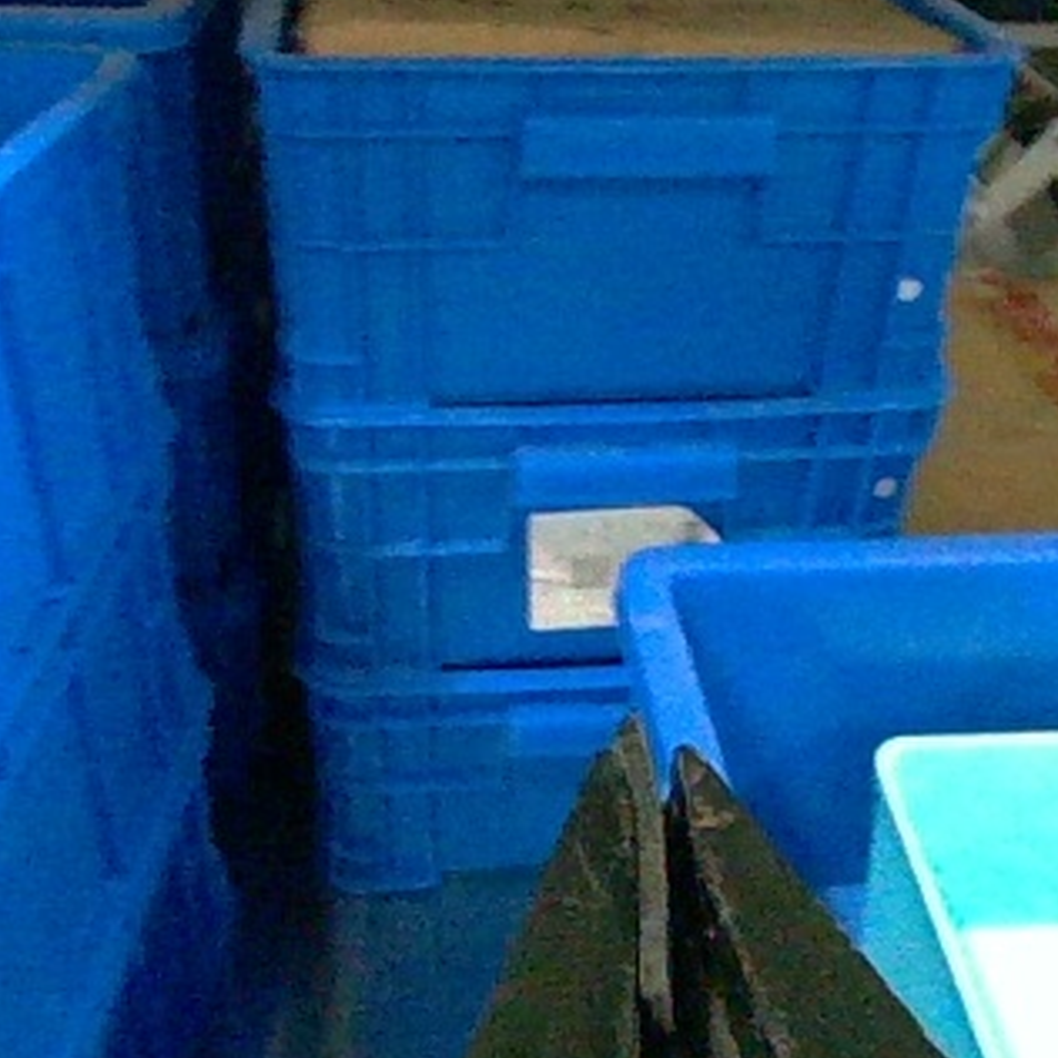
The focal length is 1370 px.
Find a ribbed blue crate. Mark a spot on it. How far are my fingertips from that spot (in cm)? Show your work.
Where the fingertips would meet: at (648, 809), depth: about 10.0 cm
Ribbed blue crate: at (500, 232), depth: about 57.0 cm
Ahead = object depth - fingertip depth = 57.0 - 10.0 = 47.0 cm
Right of the fingertips: about -2.1 cm
Down from the fingertips: about -13.5 cm
Total distance = sqrt(ahead^2 + right^2 + down^2) = sqrt(47.0^2 + (-2.1)^2 + (-13.5)^2) = 48.9 cm
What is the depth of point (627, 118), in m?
0.542
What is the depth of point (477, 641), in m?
0.681
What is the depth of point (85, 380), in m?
0.500
